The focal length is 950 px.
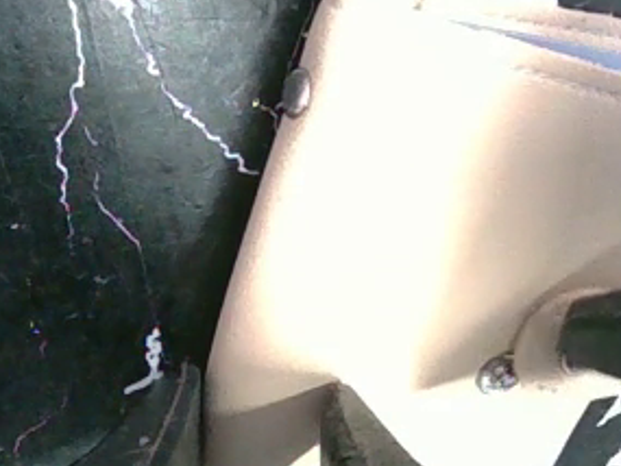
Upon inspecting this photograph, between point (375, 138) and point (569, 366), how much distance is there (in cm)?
6.0

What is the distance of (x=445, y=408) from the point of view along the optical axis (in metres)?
0.16

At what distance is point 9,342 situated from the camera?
0.437ft

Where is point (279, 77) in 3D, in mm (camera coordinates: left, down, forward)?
(4, -21, 132)

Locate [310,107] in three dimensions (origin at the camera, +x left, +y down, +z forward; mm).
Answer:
(0, -16, 125)

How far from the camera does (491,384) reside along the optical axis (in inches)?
6.36

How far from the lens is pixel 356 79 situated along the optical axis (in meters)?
0.12

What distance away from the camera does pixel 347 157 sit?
129 mm

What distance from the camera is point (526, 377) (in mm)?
163

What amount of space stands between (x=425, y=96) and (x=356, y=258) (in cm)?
2.6

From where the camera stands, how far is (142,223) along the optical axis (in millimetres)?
133

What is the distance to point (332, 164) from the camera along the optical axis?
0.13 meters

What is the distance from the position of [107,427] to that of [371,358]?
44 mm

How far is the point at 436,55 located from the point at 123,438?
0.207ft

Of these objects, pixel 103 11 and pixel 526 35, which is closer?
pixel 103 11

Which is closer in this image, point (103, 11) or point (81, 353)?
point (103, 11)

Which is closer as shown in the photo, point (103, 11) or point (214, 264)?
point (103, 11)

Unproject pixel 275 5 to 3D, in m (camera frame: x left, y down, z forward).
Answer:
(0.005, -0.030, 0.127)

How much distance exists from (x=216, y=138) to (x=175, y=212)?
1.2cm

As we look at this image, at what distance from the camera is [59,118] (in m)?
0.12

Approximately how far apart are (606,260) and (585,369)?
0.062ft
